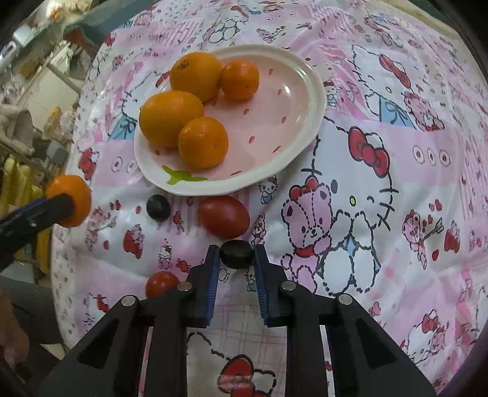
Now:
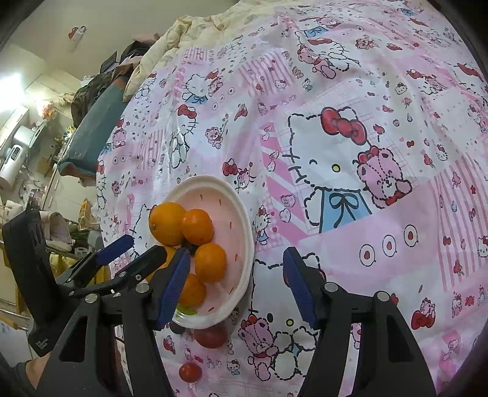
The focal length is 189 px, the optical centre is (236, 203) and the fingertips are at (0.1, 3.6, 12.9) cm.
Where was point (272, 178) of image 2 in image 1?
[339, 68]
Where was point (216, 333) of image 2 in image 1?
[238, 211]
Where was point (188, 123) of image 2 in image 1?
[241, 17]
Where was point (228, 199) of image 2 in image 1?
[288, 66]
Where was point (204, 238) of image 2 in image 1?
[249, 88]
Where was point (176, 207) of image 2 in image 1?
[214, 60]
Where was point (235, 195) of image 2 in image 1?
[301, 62]
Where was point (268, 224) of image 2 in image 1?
[337, 93]
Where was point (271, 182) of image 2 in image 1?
[338, 69]
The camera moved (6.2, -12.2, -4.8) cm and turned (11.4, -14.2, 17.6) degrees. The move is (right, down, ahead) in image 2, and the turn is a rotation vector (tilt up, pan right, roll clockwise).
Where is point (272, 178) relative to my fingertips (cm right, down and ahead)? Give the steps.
In image 1: (339, 68)
Lens distortion: too large to triangulate
Depth by eye ~ 19.1 cm
Right of the camera = (x - centre x) * depth / focal length = (272 - 236) * 19.1 / 189 = 3.6 cm
Down from the camera = (y - centre y) * depth / focal length = (178 - 203) * 19.1 / 189 = -2.5 cm
Offset = (right, down, depth) - fingertips = (3.6, -2.5, 19.1) - (0.1, 3.6, 12.9) = (3.5, -6.1, 6.2) cm
Between the fingers? no
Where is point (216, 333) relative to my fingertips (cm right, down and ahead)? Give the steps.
In image 1: (238, 211)
Lens distortion: too large to triangulate
Depth by eye ~ 17.4 cm
Right of the camera ~ -2.2 cm
Down from the camera ~ 14.6 cm
Offset = (right, down, depth) - fingertips = (-2.2, 14.6, 17.4) - (0.1, 3.6, 12.9) = (-2.3, 11.0, 4.5) cm
Between the fingers? no
